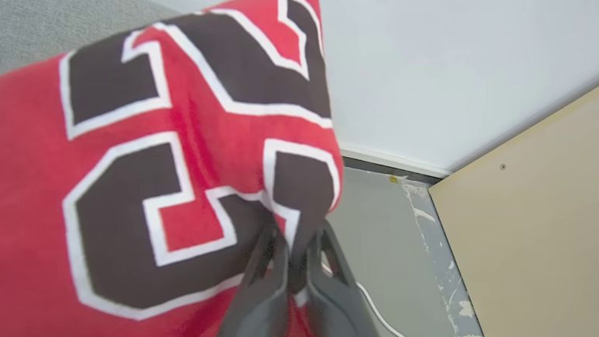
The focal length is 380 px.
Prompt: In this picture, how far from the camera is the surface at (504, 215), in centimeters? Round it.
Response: 88 centimeters.

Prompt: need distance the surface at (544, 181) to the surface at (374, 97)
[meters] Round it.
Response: 0.45 meters.

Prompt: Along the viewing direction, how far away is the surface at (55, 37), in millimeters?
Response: 255 millimeters.

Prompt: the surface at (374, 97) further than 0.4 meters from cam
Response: Yes.

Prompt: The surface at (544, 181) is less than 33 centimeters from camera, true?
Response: No.

